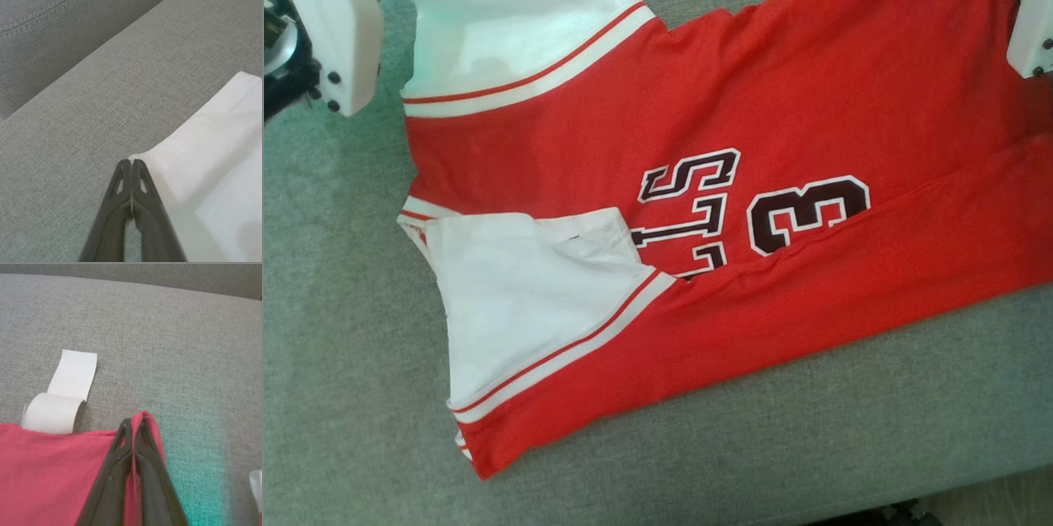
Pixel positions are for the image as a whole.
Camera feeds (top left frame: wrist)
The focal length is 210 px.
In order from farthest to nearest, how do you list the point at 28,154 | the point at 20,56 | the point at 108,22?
the point at 108,22
the point at 20,56
the point at 28,154

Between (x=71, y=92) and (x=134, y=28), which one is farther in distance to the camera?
(x=134, y=28)

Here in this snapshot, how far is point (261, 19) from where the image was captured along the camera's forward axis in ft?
0.67

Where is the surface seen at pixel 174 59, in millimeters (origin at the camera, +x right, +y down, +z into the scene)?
(37, -61, 185)

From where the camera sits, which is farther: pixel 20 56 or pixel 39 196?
pixel 20 56

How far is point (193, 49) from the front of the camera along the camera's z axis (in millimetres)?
189

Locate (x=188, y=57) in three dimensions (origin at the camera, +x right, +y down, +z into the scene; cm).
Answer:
(4.9, -6.3, 18.5)

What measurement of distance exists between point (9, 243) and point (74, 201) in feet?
0.15

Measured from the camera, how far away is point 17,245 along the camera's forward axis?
0.405 ft

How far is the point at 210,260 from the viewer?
0.11 metres

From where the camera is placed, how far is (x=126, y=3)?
0.32m

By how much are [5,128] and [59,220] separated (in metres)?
0.09

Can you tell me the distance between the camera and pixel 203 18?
8.25 inches

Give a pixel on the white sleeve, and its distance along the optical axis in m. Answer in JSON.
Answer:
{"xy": [241, 157], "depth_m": 0.138}

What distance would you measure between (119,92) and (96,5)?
0.19 m

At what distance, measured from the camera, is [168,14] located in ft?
0.72

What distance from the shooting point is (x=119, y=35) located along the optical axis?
0.695ft

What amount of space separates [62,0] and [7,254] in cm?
28.1
